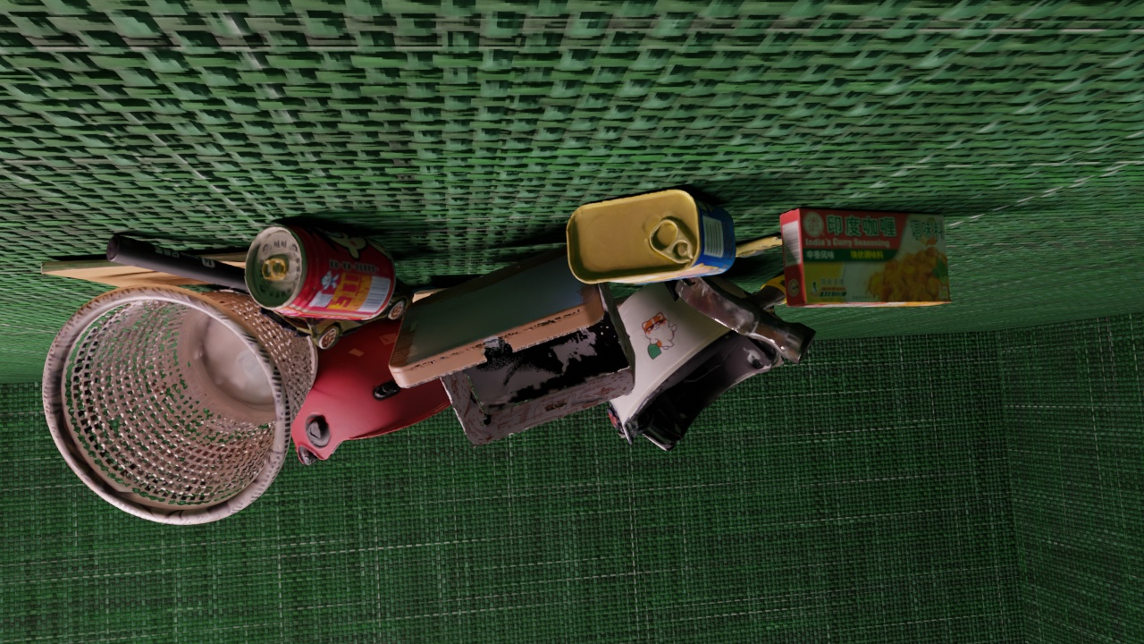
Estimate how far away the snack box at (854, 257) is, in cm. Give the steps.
Opposite edges: (782, 257), (947, 257)
Real span: about 13.7 cm
Span in pixels = 947 - 782 = 165 px
Focal length: about 820 px
Depth = focal length * real span / span in pixels = 820 * 13.7 / 165 = 68.1 cm
